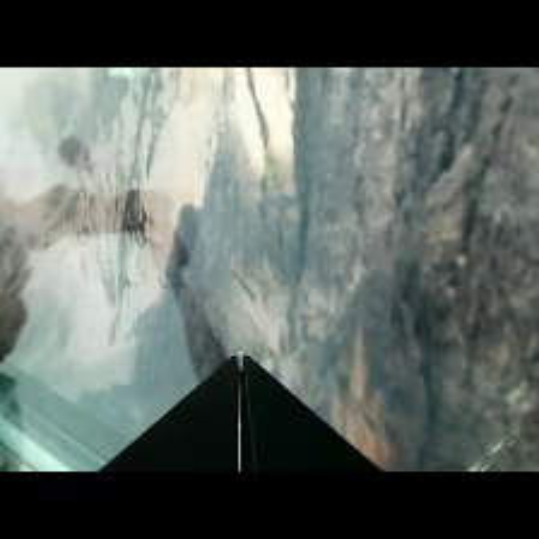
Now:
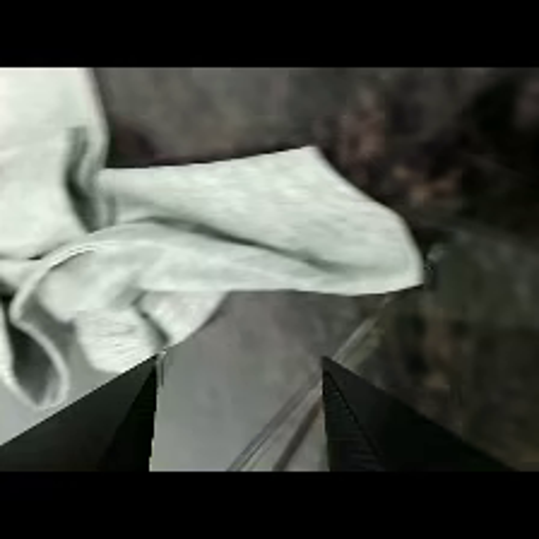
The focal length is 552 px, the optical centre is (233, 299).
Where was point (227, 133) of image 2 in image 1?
out of view
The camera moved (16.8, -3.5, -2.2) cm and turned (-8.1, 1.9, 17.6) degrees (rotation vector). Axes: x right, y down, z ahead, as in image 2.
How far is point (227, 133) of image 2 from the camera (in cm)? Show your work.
Same point in image 1: out of view, so can't triangulate
Depth ≈ 24.9 cm
